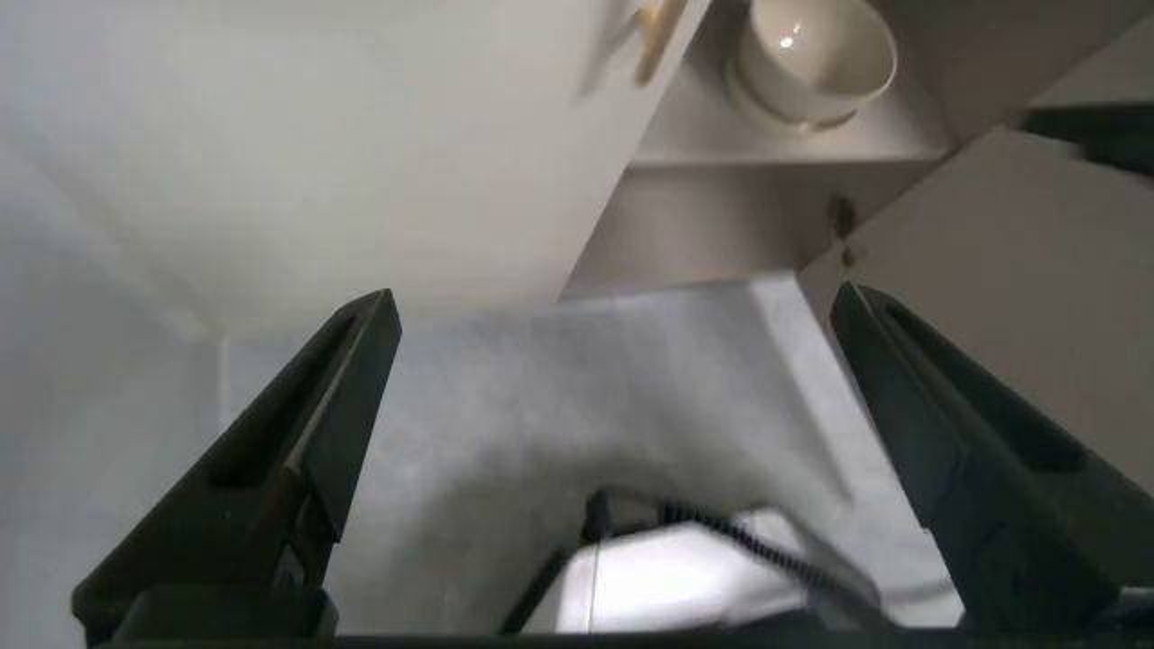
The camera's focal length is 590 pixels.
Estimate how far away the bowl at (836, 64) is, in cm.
52.6
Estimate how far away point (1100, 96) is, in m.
0.472
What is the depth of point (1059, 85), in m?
0.499
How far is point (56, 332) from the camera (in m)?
0.408
